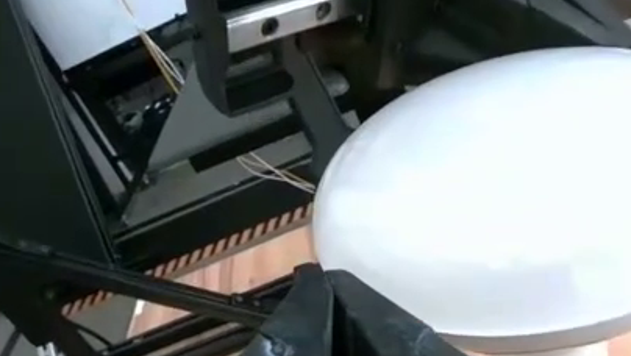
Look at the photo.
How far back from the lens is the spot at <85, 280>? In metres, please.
0.488 m
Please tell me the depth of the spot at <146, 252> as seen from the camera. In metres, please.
2.400 m
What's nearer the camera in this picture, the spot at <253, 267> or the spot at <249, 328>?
the spot at <249, 328>
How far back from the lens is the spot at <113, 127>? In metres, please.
2.965 m
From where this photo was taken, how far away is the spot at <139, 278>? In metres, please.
0.504 m
